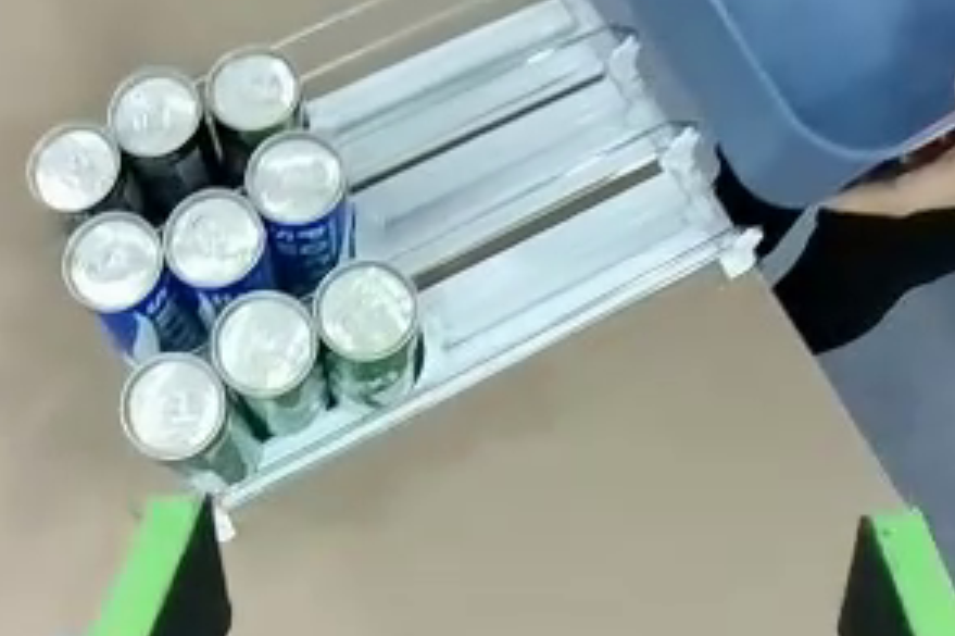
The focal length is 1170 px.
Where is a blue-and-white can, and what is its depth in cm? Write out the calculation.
Pixel: (298, 190)
Edge pixels: (265, 225), (351, 197)
Apparent span = √((351 − 265)² + (225 − 197)²) = 90 px
Actual span ≈ 4.6 cm
Depth = focal length × actual span / apparent span = 1170 × 4.6 / 90 = 59.8 cm
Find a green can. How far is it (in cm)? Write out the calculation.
Pixel: (369, 314)
Edge pixels: (320, 340), (421, 328)
Apparent span = √((421 − 320)² + (340 − 328)²) = 102 px
Actual span ≈ 4.9 cm
Depth = focal length × actual span / apparent span = 1170 × 4.9 / 102 = 56.2 cm
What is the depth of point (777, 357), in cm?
72.1
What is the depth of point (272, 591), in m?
0.644
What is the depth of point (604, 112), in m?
0.769
